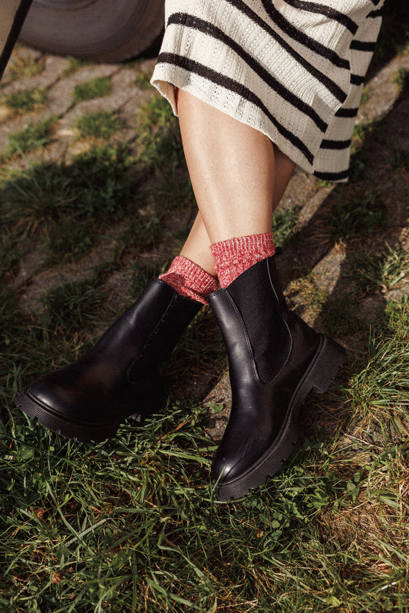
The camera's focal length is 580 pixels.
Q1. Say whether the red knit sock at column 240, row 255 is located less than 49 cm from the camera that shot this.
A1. No

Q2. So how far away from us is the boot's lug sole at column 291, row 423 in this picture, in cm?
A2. 63.7

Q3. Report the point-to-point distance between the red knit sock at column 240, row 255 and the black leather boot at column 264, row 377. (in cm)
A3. 13.5

